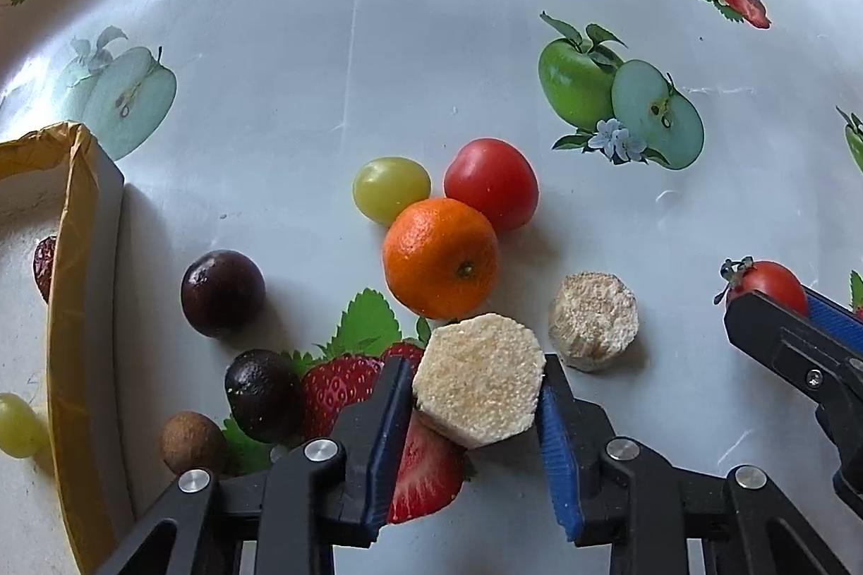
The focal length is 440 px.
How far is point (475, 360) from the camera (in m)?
0.107
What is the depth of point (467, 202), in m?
0.138
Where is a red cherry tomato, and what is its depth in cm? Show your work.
Position in the image: (490, 176)
Edge pixels: (456, 155), (535, 209)
Apparent size = √((535 - 456)² + (209 - 155)²) = 96 px
True size ≈ 3.2 cm
Distance = focal length · true size / apparent size = 440 · 3.2 / 96 = 14.7 cm
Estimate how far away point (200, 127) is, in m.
0.148
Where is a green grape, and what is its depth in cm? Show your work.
Position in the image: (391, 182)
Edge pixels: (358, 207), (419, 164)
Apparent size = √((419 - 358)² + (207 - 164)²) = 75 px
True size ≈ 2.4 cm
Distance = focal length · true size / apparent size = 440 · 2.4 / 75 = 14.1 cm
